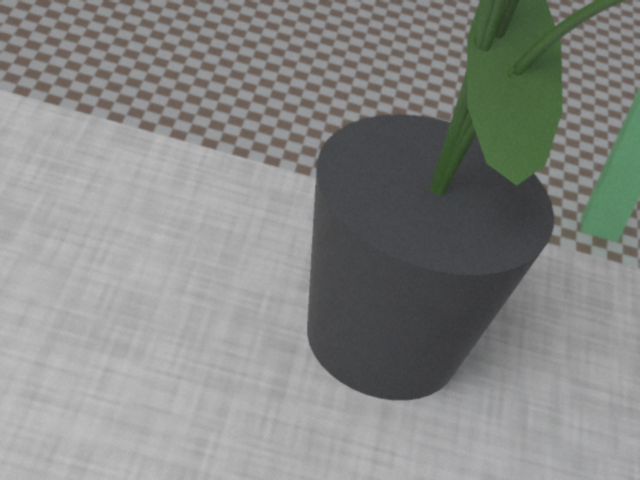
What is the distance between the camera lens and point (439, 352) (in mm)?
464

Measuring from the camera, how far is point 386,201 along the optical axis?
447mm

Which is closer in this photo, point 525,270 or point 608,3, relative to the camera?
point 608,3

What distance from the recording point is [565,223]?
2055 mm

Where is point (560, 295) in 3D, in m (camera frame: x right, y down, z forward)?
(0.097, 0.022, 0.548)

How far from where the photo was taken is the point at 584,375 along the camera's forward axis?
0.516m

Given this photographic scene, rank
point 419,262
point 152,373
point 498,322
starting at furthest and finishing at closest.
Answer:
1. point 498,322
2. point 152,373
3. point 419,262

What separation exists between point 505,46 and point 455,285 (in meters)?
0.077

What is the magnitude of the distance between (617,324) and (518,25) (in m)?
0.170

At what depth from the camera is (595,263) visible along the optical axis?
56.8cm

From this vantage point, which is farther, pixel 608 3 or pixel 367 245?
pixel 367 245

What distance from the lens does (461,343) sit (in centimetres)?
46.5

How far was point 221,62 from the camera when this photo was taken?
7.145ft

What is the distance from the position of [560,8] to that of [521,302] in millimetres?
2096

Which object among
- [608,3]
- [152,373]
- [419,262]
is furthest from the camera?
[152,373]

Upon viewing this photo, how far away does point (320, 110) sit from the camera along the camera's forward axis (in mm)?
2138

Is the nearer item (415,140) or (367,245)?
(367,245)

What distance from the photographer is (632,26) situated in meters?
2.558

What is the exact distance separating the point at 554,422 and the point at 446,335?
67mm

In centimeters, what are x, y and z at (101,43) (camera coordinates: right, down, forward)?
(-34.6, -31.1, 214.6)

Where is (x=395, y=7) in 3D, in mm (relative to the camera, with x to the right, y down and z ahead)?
(135, -415, 2423)

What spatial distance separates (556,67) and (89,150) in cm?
21.5

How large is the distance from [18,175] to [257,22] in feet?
5.874
